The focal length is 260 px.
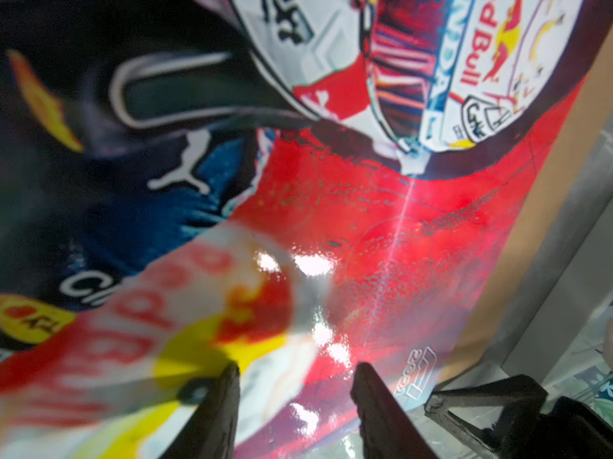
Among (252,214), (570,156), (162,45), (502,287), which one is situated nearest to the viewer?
(162,45)

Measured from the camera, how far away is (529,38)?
0.287ft

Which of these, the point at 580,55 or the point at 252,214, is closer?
the point at 252,214

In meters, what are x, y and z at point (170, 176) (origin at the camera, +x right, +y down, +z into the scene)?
(-0.032, -0.012, 0.059)

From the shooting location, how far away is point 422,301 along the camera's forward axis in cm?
12.7

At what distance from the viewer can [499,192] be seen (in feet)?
0.382

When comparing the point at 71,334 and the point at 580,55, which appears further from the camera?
the point at 580,55

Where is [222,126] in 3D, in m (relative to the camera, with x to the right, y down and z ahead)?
(-0.020, -0.023, 0.060)

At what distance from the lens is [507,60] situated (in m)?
0.088

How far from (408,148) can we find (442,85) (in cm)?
1.9

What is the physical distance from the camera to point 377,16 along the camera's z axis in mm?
65

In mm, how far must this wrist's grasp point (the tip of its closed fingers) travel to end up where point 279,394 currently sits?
25

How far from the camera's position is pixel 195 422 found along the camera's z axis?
6.5 cm

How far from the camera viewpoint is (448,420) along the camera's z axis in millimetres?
192

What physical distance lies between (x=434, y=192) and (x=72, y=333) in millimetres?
121

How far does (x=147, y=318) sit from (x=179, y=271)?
0.64 inches

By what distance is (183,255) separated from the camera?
2.69 inches

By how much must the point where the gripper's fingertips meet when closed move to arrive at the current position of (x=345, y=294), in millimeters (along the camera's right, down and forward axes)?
(18, -28, 8)

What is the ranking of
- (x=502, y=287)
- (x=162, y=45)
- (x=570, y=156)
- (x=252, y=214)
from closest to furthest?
(x=162, y=45)
(x=252, y=214)
(x=570, y=156)
(x=502, y=287)

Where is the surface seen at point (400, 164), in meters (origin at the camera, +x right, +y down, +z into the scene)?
(0.031, -0.020, 0.086)

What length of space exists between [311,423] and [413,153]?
0.130 metres

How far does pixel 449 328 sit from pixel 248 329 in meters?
0.124

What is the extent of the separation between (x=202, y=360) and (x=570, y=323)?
0.261 m

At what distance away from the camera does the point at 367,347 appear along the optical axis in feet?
0.407

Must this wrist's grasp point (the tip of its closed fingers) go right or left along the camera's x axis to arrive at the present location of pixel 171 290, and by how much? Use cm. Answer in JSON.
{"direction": "left", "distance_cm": 3.5}

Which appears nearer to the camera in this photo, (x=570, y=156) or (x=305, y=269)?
(x=305, y=269)

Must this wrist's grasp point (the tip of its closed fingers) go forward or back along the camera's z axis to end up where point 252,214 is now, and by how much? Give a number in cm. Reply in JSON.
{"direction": "back", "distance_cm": 2.2}
